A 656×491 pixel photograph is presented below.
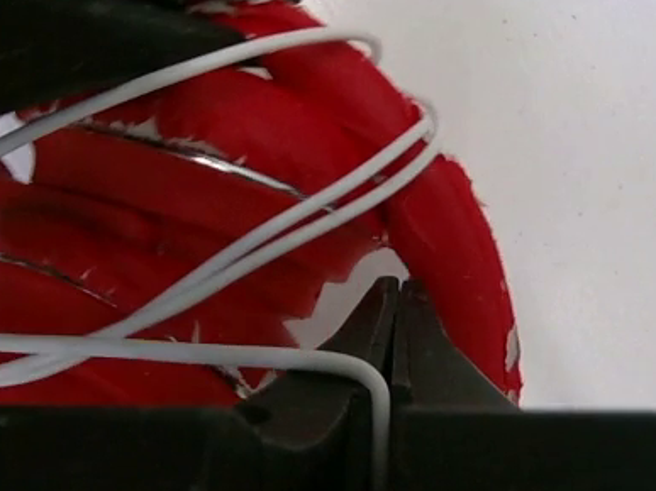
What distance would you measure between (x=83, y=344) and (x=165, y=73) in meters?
0.05

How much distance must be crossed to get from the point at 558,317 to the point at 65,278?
0.20 meters

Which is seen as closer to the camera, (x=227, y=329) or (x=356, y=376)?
(x=356, y=376)

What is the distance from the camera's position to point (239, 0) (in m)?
0.14

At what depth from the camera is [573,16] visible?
0.23 meters

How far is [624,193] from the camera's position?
0.836ft

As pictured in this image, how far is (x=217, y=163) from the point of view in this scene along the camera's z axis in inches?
5.39

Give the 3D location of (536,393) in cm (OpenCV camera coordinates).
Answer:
(8.7, 6.2, 27.3)

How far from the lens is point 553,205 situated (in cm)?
25.3

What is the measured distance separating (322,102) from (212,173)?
0.090ft

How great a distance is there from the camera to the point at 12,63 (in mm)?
97

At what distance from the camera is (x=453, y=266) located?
0.15 m

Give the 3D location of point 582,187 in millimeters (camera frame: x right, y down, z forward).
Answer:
(100, -23, 252)

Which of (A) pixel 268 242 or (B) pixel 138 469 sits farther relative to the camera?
(A) pixel 268 242

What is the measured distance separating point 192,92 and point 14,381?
65 mm

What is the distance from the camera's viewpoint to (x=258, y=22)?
5.46 inches

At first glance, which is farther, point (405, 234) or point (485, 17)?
point (485, 17)

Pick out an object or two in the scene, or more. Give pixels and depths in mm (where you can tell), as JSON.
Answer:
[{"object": "red headband", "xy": [460, 259], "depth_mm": 146}, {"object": "white cable", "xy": [205, 353]}]
